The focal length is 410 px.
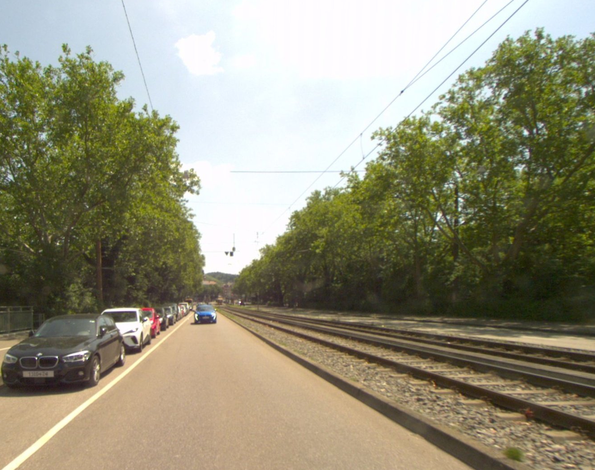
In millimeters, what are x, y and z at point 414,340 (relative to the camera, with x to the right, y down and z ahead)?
(3617, 3496, 14159)

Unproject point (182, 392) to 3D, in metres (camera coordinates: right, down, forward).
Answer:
(-2.16, 2.95, 7.13)

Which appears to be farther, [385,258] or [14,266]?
[385,258]

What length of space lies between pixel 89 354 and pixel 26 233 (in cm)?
2404

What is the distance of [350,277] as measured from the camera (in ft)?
203

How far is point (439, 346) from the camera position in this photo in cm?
1275

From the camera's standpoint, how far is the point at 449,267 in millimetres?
41618

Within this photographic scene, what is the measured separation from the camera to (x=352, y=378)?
803cm

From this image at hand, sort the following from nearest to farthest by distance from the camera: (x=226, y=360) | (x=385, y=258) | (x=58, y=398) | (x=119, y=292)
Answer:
(x=58, y=398)
(x=226, y=360)
(x=119, y=292)
(x=385, y=258)

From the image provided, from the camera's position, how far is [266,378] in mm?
8647

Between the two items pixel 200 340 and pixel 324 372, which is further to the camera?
pixel 200 340

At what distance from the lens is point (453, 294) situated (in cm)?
4031

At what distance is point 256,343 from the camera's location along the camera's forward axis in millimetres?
16043

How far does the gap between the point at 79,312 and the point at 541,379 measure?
80.5 feet

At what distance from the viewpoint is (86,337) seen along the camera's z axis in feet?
26.3

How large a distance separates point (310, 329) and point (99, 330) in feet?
41.7

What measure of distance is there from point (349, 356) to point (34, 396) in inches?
298

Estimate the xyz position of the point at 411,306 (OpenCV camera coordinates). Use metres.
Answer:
(11.07, 7.61, 45.15)

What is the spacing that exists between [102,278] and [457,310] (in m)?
30.4

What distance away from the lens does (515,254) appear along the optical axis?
3286 centimetres

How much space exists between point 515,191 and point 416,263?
494 inches

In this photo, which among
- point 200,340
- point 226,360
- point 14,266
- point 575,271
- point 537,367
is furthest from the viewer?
point 575,271
